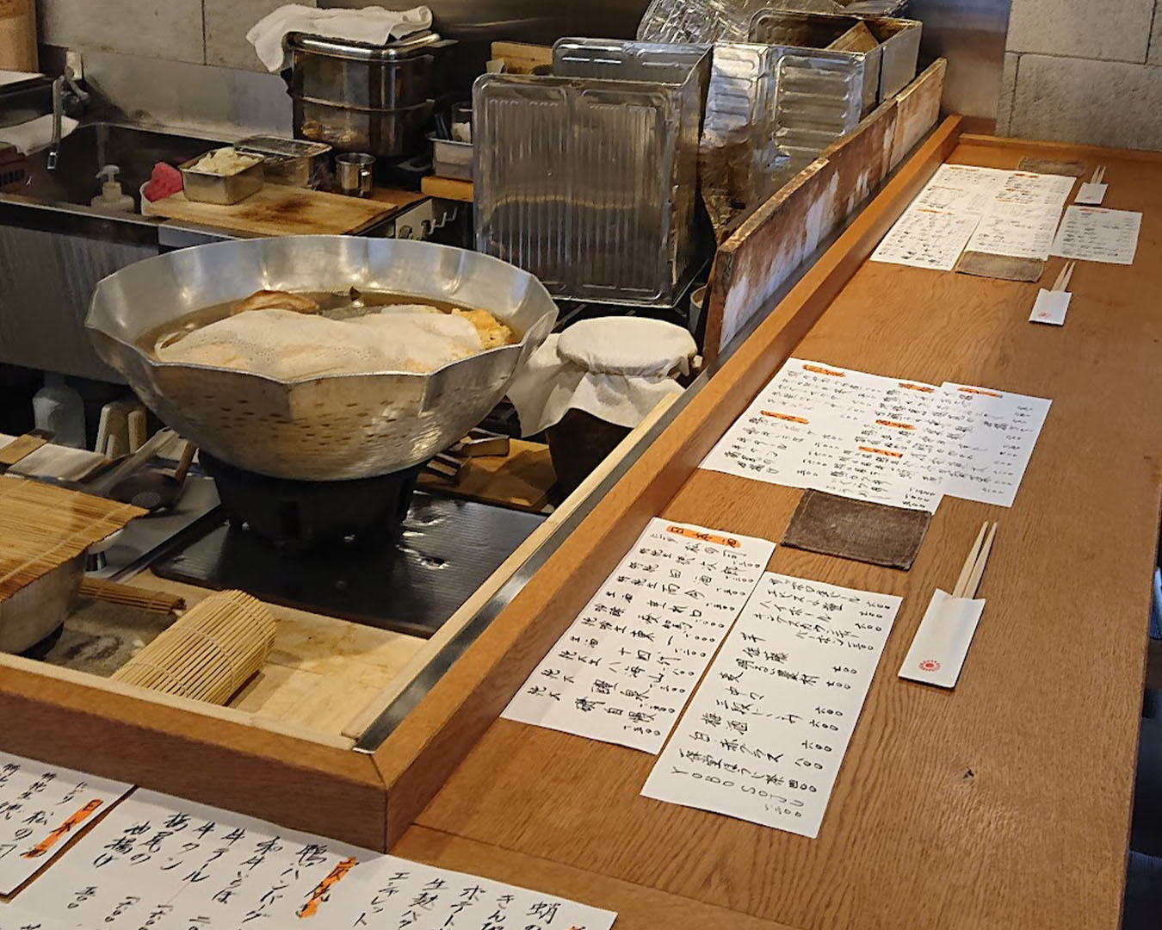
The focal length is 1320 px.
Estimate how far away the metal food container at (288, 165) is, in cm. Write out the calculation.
Edge pixels: (233, 146), (330, 159)
Real size ≈ 28.9 cm
Size in the image = sqrt((330 - 233)^2 + (159 - 146)^2) = 98 px
Distance from the camera = focal length * real size / size in the image = 1320 * 28.9 / 98 = 389.3 cm
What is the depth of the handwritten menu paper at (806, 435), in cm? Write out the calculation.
Edge pixels: (709, 452), (943, 494)
Real size ≈ 35.3 cm
Size in the image = sqrt((943 - 709)^2 + (494 - 452)^2) = 238 px
Distance from the camera = focal length * real size / size in the image = 1320 * 35.3 / 238 = 195.8 cm
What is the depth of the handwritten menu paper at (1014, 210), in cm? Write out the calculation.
Edge pixels: (967, 250), (1075, 179)
Real size ≈ 31.6 cm
Size in the image = sqrt((1075 - 967)^2 + (250 - 179)^2) = 129 px
Distance from the camera = focal length * real size / size in the image = 1320 * 31.6 / 129 = 323.3 cm
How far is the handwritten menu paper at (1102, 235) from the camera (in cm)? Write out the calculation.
Edge pixels: (1055, 234), (1138, 243)
Real size ≈ 19.5 cm
Size in the image = sqrt((1138 - 1055)^2 + (243 - 234)^2) = 83 px
Distance from the camera = focal length * real size / size in the image = 1320 * 19.5 / 83 = 310.1 cm
